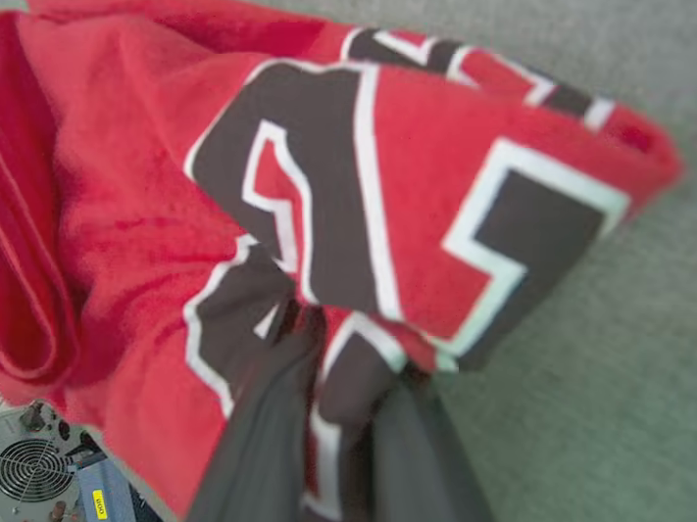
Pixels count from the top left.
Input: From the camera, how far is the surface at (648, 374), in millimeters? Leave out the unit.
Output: 100
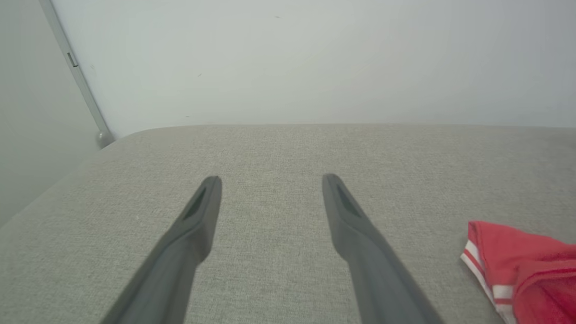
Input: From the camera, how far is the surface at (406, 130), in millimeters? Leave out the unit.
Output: 417
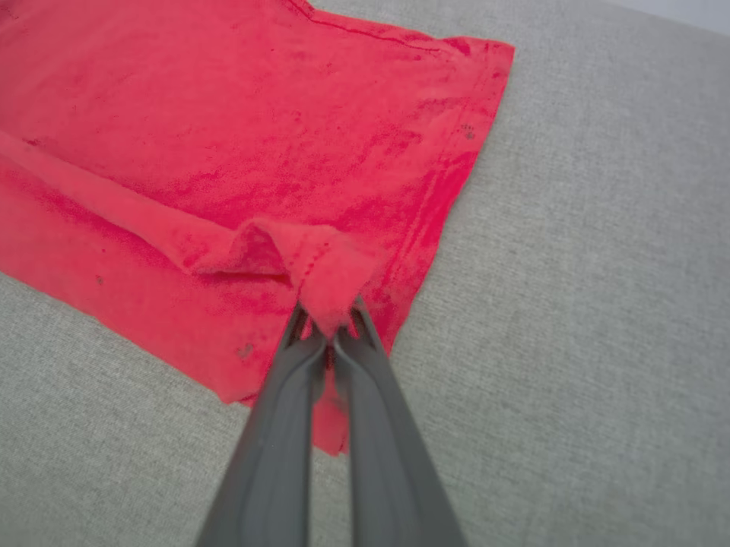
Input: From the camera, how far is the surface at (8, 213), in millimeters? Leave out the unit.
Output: 177
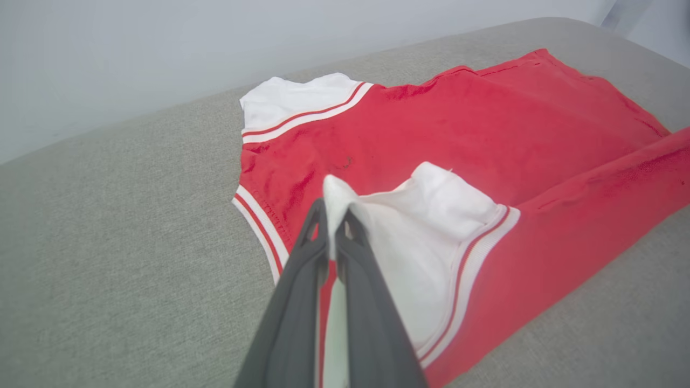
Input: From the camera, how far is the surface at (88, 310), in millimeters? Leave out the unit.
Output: 180
